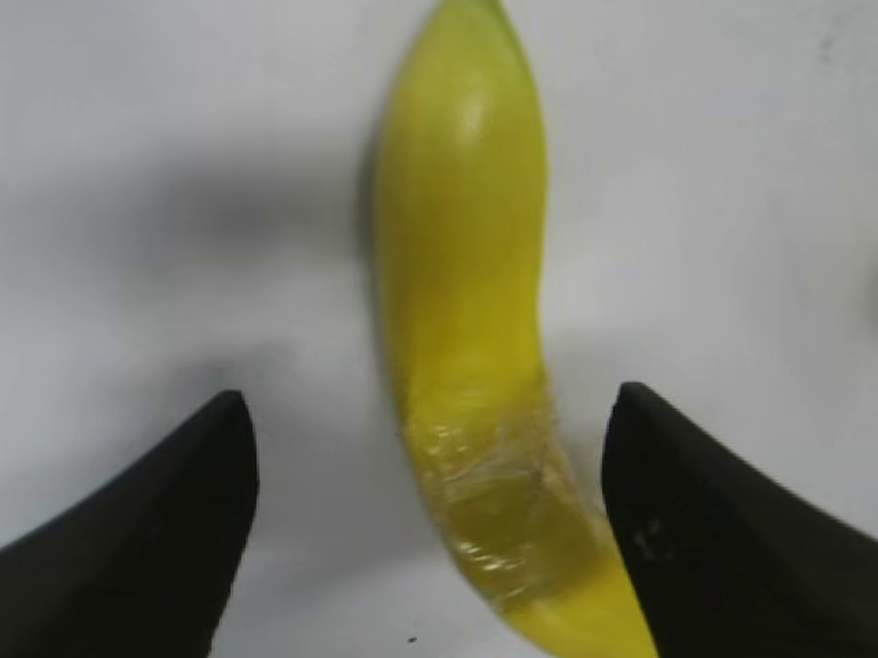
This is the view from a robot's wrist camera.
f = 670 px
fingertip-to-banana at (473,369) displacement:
right: 0.3 inches; up: 0.2 inches; forward: 0.7 inches
